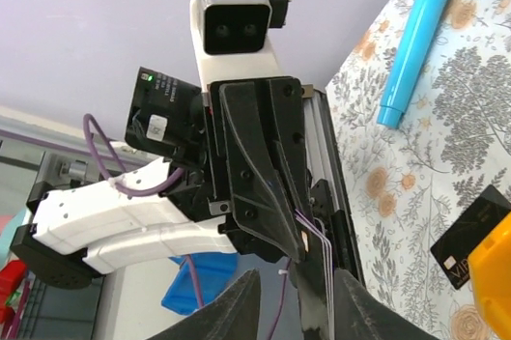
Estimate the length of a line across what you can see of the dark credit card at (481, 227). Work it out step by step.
Physical size ≈ 8.5 cm
Edge pixels: (443, 271), (507, 200)
Apparent size = √((507 − 443)² + (271 − 200)²) = 96 px
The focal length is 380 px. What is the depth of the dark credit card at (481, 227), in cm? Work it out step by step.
Depth = focal length × physical size / apparent size = 380 × 8.5 / 96 = 33.6 cm
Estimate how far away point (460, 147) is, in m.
0.371
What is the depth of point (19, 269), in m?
2.115
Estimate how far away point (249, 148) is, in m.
0.239
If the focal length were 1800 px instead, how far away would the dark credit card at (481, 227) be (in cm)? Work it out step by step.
Depth = focal length × physical size / apparent size = 1800 × 8.5 / 96 = 159.4 cm
